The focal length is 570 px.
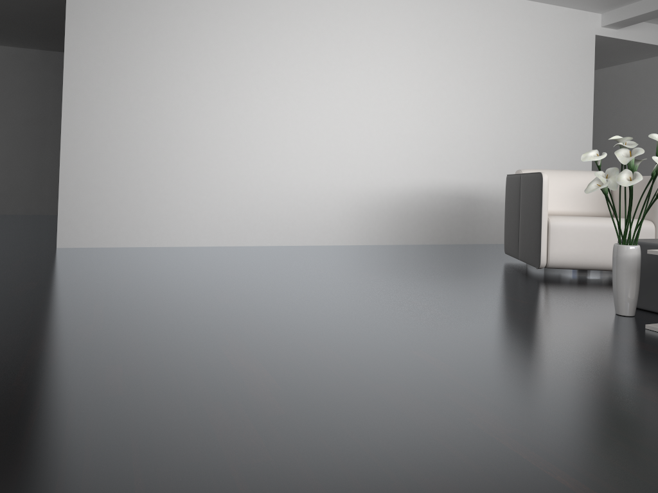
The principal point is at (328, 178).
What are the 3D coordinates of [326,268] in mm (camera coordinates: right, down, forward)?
(-19, 574, 3635)

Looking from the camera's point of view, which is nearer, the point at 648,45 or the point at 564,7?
the point at 564,7

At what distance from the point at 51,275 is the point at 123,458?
2.26m

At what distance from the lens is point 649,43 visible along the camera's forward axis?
254 inches

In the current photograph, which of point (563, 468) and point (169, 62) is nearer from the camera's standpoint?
point (563, 468)

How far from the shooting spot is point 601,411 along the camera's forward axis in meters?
1.38

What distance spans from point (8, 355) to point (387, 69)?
13.6ft

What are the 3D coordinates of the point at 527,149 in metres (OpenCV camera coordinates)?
(2.04, -0.30, 5.81)

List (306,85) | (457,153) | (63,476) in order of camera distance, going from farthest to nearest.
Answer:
(457,153), (306,85), (63,476)

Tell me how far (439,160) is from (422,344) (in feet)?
12.0

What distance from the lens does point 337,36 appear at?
5.03 m

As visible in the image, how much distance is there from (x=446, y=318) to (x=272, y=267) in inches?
59.9

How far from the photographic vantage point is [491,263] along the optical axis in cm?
413

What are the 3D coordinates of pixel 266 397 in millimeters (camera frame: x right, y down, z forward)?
(-154, 542, 1404)

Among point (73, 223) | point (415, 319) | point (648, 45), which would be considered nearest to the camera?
point (415, 319)

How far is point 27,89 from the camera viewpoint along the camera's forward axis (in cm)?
770

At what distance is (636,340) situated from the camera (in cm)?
207

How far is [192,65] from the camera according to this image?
4577 mm

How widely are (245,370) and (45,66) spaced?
7.48 metres

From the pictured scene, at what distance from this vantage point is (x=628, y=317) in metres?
2.46

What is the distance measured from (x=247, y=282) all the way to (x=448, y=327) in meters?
1.23

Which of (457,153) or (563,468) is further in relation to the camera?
(457,153)

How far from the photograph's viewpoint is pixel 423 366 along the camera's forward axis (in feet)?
5.54
